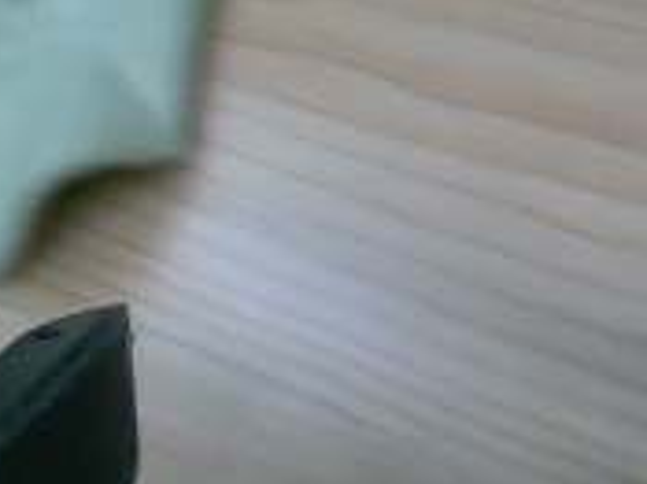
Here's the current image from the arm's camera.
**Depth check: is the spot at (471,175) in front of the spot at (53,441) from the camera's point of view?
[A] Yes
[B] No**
[B]

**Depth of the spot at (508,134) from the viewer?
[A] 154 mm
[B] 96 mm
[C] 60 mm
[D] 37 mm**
[A]

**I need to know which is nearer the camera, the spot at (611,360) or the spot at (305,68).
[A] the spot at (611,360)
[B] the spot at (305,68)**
[A]

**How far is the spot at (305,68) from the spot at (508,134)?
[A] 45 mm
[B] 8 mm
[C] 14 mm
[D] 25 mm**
[A]

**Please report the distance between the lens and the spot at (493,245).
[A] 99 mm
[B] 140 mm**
[B]

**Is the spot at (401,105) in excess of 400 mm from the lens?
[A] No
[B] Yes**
[A]

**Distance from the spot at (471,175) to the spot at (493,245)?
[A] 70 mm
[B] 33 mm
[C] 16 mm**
[C]

